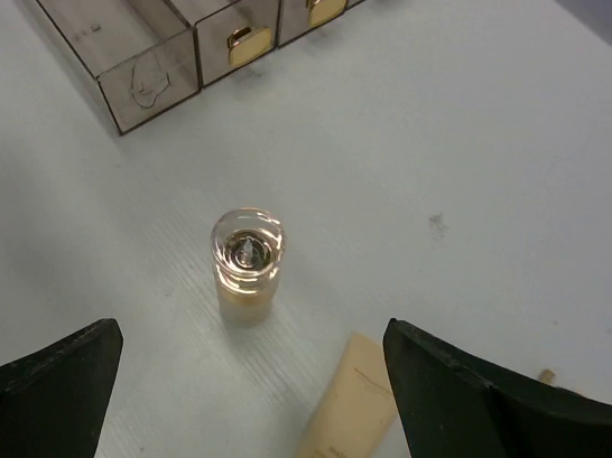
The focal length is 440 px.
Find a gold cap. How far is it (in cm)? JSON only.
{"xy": [249, 44], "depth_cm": 33.5}
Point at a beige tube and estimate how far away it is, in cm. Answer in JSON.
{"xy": [357, 411], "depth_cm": 27.2}
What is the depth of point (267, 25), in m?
0.34
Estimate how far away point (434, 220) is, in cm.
33.5
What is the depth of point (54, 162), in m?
0.34
